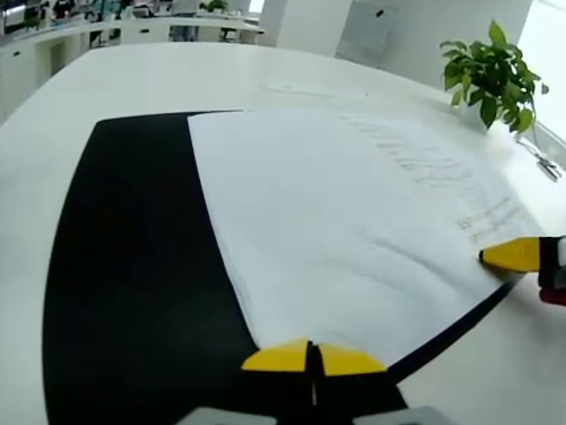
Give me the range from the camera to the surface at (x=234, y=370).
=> Around 10.8 centimeters.
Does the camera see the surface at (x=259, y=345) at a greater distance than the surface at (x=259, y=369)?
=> Yes.
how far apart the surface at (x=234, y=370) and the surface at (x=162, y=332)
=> That's roughly 3.8 centimeters.
